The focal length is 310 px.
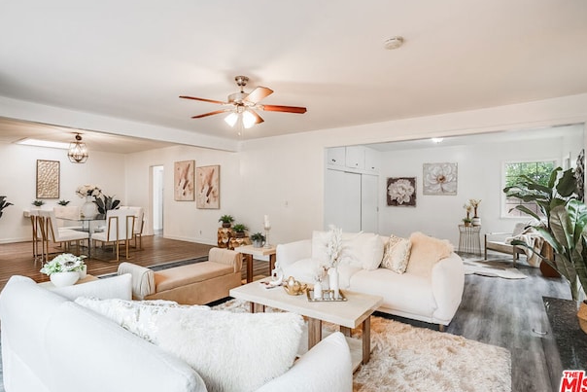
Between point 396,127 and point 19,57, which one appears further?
point 396,127

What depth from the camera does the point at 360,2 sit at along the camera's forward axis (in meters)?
1.89

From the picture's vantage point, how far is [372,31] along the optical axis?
2221 millimetres

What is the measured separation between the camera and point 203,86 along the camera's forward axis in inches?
131

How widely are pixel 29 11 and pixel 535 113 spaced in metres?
5.06

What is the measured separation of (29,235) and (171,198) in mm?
3551

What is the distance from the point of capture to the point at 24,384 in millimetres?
1570

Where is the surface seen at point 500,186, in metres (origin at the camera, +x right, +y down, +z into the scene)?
(4.46, -0.21, 6.63)

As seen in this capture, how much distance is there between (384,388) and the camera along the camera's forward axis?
2.01 m

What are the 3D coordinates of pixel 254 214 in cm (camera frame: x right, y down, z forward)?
(-84, 40, 662)

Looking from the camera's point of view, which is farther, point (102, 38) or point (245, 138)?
point (245, 138)

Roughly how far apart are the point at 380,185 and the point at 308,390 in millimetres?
7545

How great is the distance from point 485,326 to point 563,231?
4.86 ft

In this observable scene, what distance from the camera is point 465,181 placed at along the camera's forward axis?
699 cm

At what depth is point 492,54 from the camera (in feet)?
8.50

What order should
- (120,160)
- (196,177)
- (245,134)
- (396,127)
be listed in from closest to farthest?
(396,127) → (245,134) → (196,177) → (120,160)

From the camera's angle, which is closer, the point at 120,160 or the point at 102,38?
the point at 102,38

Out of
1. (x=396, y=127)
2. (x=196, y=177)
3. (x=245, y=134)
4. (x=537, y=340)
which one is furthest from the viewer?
(x=196, y=177)

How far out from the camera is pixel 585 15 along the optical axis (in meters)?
2.02

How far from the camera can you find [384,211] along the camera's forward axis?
8.12 m

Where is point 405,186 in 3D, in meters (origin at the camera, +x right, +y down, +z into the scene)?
(2.83, -0.24, 7.78)

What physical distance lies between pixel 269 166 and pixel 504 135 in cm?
459

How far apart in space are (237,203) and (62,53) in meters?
4.59
